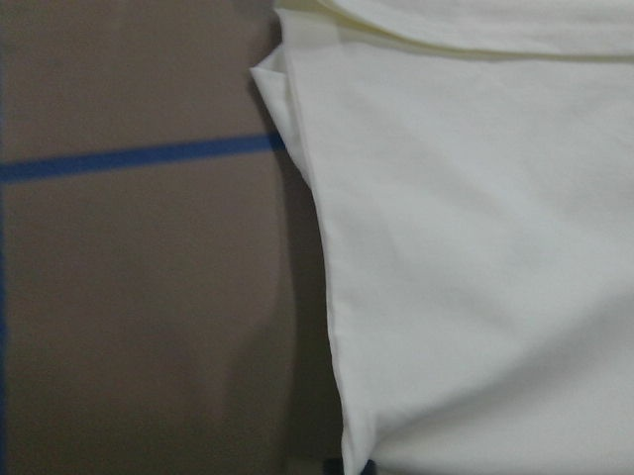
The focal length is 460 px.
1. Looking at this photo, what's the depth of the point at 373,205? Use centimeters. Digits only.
22.6
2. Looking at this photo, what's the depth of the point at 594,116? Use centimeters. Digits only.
27.2
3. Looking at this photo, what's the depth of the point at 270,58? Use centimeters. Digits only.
26.3
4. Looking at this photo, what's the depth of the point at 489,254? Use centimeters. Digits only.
22.5
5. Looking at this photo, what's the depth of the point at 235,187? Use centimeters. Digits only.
23.6
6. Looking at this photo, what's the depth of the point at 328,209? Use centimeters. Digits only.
22.4
